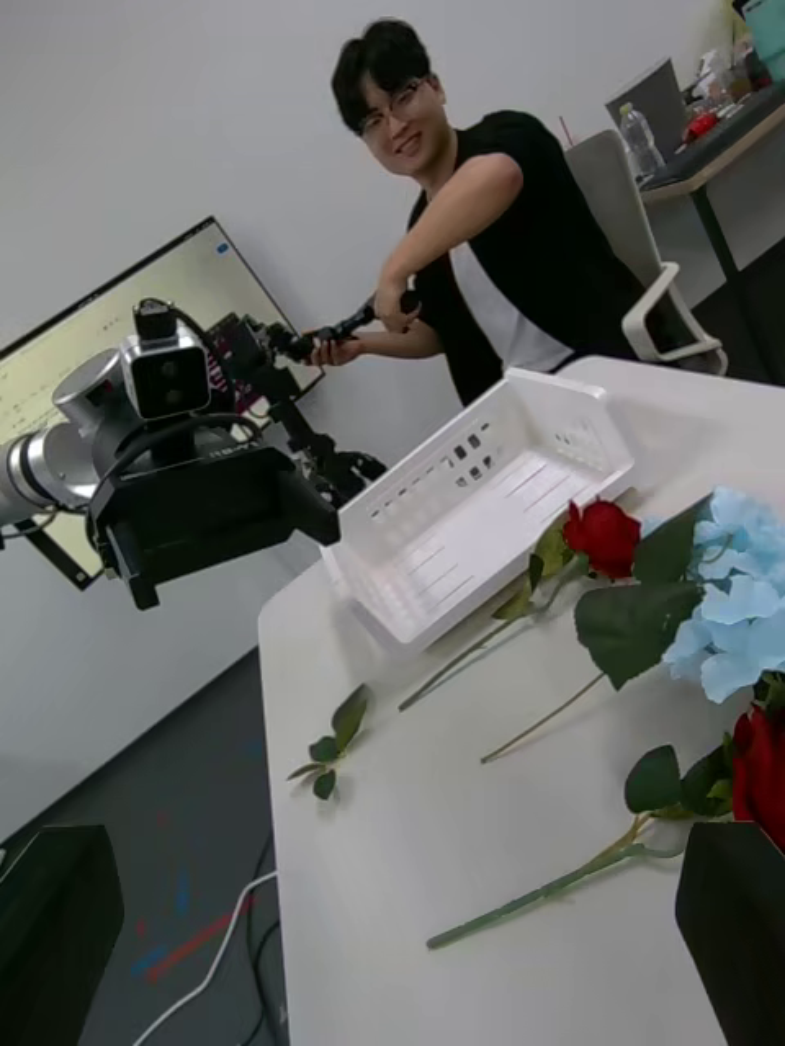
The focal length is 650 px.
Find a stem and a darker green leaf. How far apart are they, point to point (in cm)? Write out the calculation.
Stem: at (565, 706), depth ≈ 55.6 cm
Darker green leaf: at (622, 633), depth ≈ 46.0 cm
Difference in the image plane ≈ 8.1 cm
Depth difference = 55.6 − 46.0 = 9.6 cm
Straight-line distance = √(difference in the image plane² + depth difference²) = √(8.1² + 9.6²) = 12.6 cm
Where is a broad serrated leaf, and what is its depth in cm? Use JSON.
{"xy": [669, 549], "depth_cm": 50.8}
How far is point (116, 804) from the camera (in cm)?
254.4
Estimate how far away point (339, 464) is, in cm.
116.9
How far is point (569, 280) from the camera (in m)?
1.28
